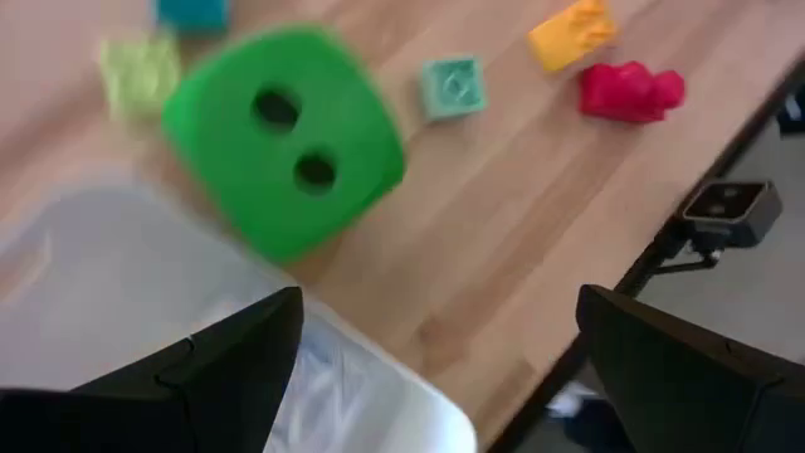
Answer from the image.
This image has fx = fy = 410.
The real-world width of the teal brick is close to 4cm.
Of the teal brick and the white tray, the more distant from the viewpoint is the teal brick.
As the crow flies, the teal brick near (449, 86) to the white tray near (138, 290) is 20cm.
